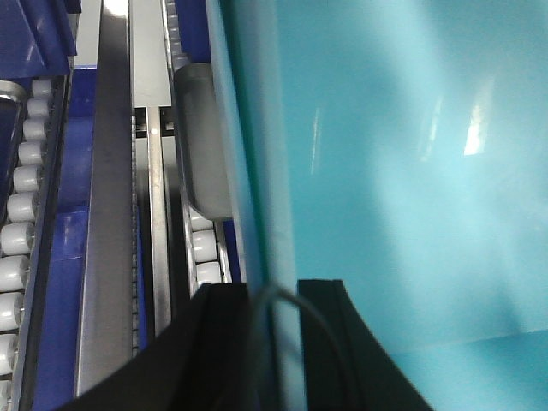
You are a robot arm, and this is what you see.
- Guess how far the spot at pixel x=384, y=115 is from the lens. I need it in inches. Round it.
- roughly 9 in
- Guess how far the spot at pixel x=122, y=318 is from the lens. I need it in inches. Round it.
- roughly 13 in
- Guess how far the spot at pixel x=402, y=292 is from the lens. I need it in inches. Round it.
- roughly 8 in
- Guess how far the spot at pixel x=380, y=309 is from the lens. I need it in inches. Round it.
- roughly 8 in
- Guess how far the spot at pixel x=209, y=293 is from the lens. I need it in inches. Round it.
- roughly 4 in
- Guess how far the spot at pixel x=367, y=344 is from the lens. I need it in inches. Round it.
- roughly 3 in
